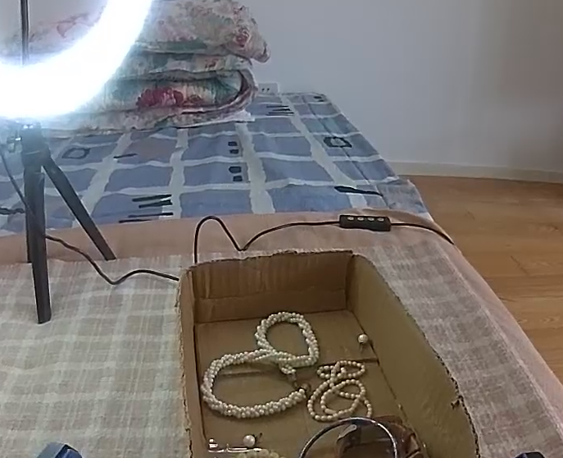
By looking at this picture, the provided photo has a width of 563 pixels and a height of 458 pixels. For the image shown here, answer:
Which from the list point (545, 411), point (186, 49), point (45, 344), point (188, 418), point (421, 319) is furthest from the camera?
point (186, 49)

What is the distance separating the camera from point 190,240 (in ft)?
2.081

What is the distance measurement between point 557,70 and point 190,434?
6.605 feet

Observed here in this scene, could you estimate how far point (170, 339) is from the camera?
0.454 meters

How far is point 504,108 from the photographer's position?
180.2 cm

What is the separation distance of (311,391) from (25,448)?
0.764 feet

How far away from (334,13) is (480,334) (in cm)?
143.0

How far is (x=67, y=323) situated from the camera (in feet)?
1.545

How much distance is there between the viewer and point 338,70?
1.696 metres

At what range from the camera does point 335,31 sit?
1633 mm

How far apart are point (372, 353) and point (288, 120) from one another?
985mm

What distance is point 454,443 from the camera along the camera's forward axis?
29.3cm

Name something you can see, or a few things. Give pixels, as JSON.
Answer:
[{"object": "brown leather band", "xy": [379, 457]}, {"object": "smaller bead strand", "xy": [342, 391]}, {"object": "metal bangle", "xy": [314, 457]}, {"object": "long pearl necklace", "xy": [261, 379]}]

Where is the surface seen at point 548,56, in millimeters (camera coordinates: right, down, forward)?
(1032, -712, 1709)

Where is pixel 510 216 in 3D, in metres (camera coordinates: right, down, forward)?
(0.773, -0.061, 1.588)

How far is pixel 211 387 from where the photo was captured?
15.09 inches

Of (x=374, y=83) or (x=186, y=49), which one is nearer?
(x=186, y=49)

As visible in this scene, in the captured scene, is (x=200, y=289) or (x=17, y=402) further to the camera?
(x=200, y=289)
